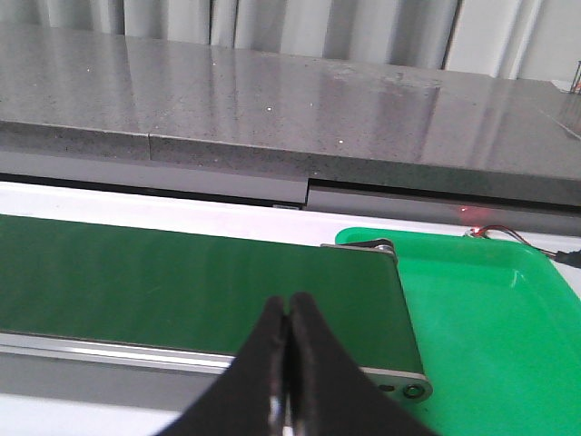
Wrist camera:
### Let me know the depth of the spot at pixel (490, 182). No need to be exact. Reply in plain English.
About 24 in.

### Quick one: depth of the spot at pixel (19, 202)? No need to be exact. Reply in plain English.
The spot at pixel (19, 202) sits about 24 in away.

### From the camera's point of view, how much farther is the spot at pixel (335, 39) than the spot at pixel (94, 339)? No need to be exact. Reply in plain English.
By about 31 in.

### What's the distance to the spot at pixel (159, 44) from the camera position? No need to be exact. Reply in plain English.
It's 43 in away.

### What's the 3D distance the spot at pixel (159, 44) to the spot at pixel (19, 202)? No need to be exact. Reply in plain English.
Close to 24 in.

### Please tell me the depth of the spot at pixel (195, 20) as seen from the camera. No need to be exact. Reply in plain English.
The depth is 43 in.

